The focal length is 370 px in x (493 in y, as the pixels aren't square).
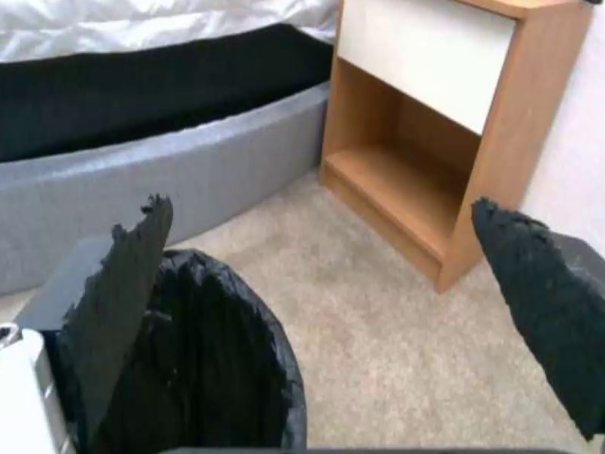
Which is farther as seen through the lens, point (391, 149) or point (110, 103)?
point (391, 149)

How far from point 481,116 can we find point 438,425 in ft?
1.296

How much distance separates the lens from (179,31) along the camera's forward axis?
25.02 inches

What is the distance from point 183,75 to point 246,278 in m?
0.325

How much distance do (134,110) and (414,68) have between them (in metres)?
0.533

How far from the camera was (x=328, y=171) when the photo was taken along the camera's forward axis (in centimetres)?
97.5

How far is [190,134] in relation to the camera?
722mm

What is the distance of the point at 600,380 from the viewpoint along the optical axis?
0.081m

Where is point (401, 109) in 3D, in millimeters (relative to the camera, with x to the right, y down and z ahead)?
(295, -265, 1090)

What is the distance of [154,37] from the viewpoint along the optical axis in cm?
61.3

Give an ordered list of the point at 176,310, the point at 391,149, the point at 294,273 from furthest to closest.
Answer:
the point at 391,149 → the point at 294,273 → the point at 176,310

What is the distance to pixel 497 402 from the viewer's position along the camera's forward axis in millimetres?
638

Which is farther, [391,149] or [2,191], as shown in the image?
[391,149]

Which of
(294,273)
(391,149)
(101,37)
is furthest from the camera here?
(391,149)

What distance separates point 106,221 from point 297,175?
47.6cm

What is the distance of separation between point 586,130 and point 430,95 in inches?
15.28

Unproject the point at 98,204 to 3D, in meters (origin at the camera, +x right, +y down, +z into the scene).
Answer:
(-0.372, -0.031, 0.651)

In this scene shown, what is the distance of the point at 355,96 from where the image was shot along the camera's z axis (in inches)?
37.13

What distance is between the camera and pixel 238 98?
78.6cm

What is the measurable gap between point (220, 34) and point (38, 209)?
1.297 feet

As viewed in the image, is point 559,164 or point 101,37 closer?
point 101,37

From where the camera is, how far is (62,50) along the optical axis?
54.4 centimetres

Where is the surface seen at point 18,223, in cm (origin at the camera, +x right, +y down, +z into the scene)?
(-48.0, -0.4, 60.0)
